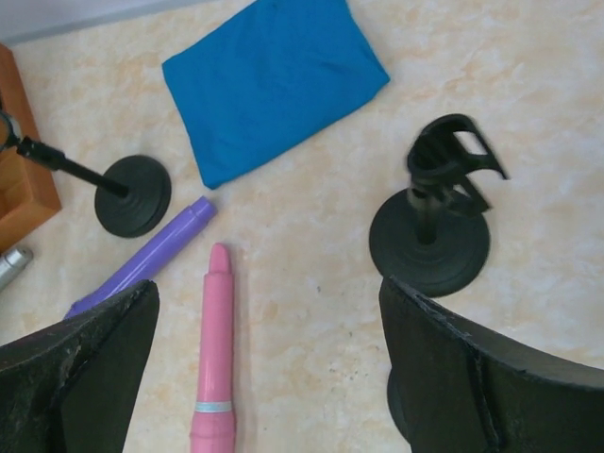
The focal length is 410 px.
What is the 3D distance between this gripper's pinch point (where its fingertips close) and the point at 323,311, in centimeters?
28.9

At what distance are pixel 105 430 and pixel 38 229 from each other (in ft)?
1.884

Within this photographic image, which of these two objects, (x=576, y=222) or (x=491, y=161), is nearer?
(x=491, y=161)

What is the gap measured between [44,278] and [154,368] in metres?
0.219

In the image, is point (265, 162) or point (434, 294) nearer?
point (434, 294)

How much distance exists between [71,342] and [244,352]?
0.374 meters

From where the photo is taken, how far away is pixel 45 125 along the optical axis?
611 mm

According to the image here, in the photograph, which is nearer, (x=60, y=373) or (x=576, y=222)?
(x=60, y=373)

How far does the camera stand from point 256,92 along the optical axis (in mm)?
491

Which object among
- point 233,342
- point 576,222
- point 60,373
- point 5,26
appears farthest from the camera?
point 5,26

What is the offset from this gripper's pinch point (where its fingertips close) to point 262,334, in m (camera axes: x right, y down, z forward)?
(-0.031, 0.096, 0.291)

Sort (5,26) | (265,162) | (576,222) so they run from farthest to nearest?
(5,26)
(265,162)
(576,222)

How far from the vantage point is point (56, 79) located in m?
0.629

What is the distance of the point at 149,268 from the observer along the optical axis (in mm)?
467

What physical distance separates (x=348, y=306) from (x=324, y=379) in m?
0.078

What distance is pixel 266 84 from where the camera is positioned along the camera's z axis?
1.610 ft

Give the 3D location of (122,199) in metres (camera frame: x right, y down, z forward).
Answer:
(-0.230, -0.034, 0.509)

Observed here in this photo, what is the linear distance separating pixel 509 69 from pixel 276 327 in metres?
0.364

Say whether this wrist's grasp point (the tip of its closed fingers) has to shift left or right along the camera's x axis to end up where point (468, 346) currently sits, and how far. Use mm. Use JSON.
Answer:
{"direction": "right", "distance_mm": 47}

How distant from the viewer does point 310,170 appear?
0.469 m

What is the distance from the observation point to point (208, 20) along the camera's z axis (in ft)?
1.856

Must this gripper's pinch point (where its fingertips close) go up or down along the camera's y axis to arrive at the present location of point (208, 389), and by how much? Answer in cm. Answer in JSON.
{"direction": "down", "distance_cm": 14.2}

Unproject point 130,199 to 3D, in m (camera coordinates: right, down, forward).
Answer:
(-0.218, -0.034, 0.506)

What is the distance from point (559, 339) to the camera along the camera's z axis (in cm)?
36.6

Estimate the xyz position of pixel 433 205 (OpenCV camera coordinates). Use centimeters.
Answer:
(10.1, -1.6, 31.9)

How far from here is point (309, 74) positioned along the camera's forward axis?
0.472 m

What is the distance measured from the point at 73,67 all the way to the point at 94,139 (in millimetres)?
148
